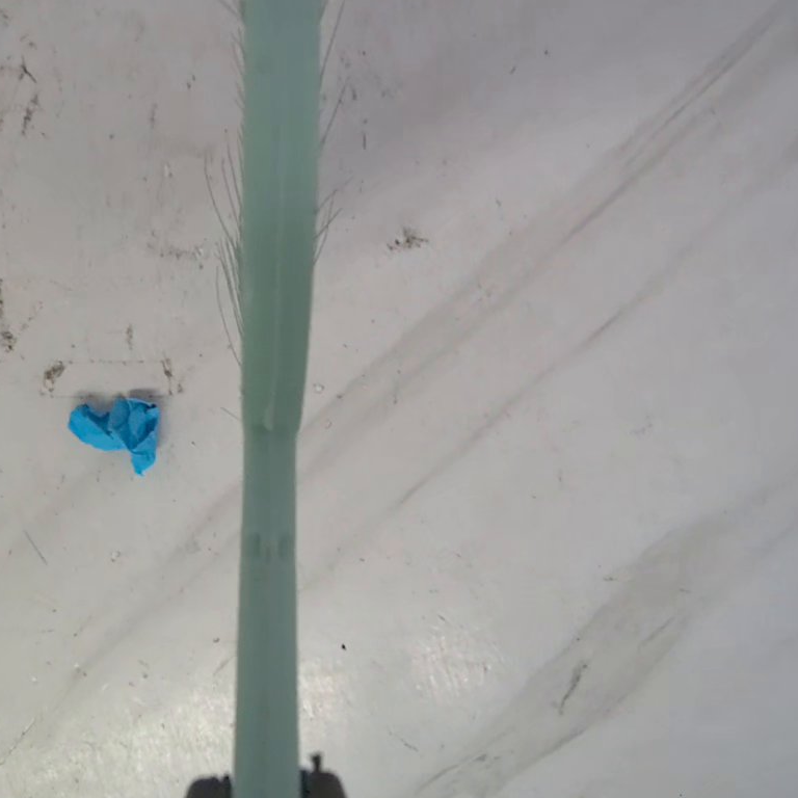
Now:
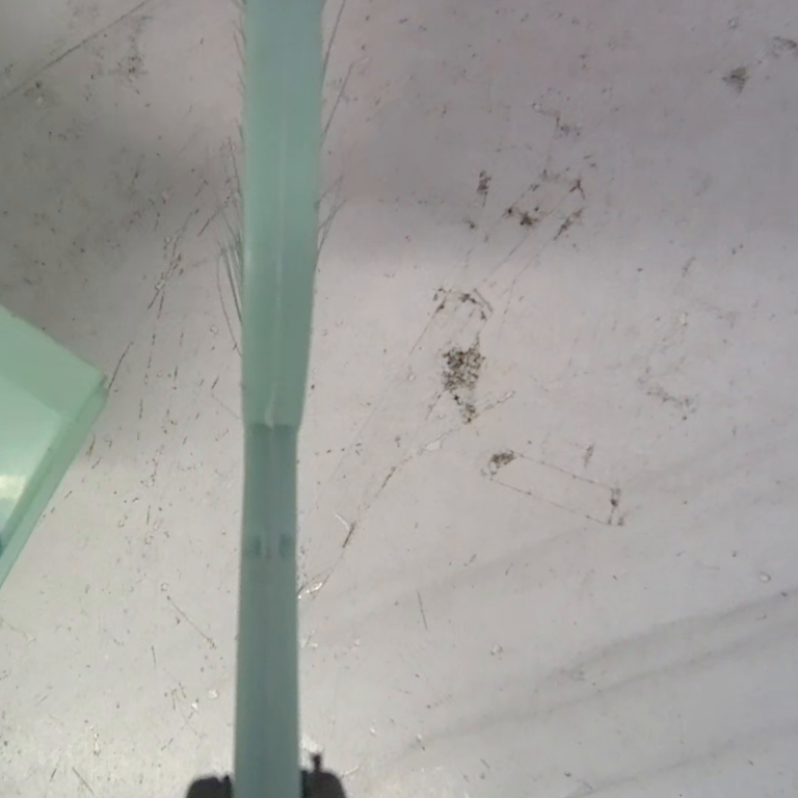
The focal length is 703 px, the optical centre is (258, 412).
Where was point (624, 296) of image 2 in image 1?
[107, 167]
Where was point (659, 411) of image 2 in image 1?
[176, 269]
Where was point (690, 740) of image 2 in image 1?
[307, 562]
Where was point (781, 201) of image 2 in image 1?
[214, 18]
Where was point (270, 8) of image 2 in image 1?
moved
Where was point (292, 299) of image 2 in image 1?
moved
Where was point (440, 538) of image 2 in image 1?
[26, 473]
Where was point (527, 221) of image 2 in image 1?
out of view
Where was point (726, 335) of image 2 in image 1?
[210, 170]
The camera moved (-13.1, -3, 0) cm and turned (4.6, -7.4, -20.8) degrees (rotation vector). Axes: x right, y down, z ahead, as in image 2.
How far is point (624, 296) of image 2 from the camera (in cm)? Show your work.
In image 1: (107, 167)
Lens distortion: small, but non-square pixels can throw off triangulation
Depth ≈ 26.4 cm
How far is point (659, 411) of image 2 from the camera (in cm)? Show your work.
In image 1: (176, 269)
Lens distortion: small, but non-square pixels can throw off triangulation
Depth ≈ 26.1 cm
